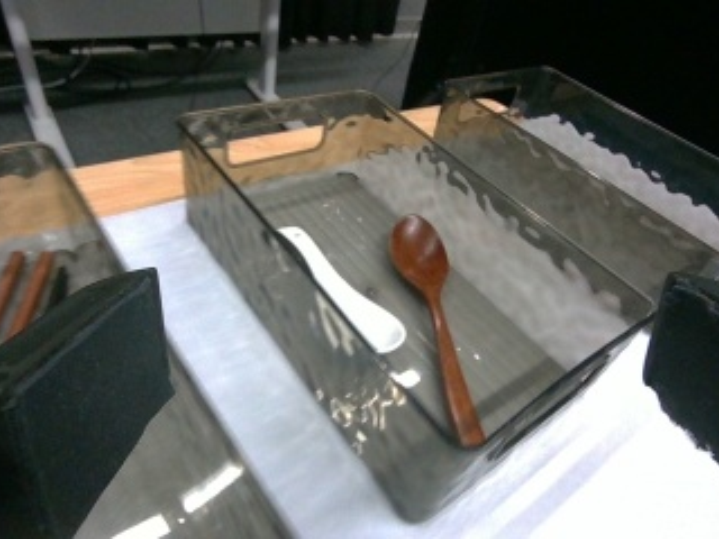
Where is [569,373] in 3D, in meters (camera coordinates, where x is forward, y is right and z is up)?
(0.207, 0.089, -0.045)

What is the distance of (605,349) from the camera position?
22.4 cm

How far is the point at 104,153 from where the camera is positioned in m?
1.414

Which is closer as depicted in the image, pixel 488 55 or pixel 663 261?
pixel 663 261

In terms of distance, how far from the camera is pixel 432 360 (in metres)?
0.297

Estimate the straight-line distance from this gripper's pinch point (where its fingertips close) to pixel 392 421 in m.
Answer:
0.106

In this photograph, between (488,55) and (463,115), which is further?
(488,55)

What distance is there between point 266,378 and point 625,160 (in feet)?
1.336

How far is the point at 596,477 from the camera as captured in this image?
0.260m

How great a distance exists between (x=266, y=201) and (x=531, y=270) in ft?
0.661

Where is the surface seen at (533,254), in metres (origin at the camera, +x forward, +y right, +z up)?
(0.306, 0.109, 0.009)

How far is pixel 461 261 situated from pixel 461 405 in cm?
12.2

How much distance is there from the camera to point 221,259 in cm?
31.4

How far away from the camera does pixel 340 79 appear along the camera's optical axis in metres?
2.167

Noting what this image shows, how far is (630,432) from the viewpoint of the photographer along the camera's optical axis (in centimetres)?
28.5

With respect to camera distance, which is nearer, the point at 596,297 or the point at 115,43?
the point at 596,297

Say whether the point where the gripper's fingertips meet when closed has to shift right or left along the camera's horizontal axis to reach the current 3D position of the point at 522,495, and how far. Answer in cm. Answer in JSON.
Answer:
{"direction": "right", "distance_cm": 7.3}

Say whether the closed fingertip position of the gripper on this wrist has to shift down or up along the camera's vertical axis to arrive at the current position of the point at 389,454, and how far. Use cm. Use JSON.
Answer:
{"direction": "down", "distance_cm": 7.4}

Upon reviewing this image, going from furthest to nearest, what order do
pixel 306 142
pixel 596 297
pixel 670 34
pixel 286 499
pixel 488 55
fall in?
pixel 488 55, pixel 670 34, pixel 306 142, pixel 596 297, pixel 286 499

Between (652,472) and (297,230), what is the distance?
0.858 feet

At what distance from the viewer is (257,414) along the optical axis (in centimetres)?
25.1

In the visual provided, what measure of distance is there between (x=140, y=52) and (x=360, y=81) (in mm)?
914

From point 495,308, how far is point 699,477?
0.148 metres

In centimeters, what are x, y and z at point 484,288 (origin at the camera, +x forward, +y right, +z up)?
(34.6, 8.8, -1.3)

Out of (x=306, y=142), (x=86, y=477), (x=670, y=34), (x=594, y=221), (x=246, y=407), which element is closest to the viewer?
(x=86, y=477)

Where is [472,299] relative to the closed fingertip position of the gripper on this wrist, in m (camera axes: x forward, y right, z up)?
(0.229, 0.070, -0.013)

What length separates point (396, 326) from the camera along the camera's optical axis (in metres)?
0.296
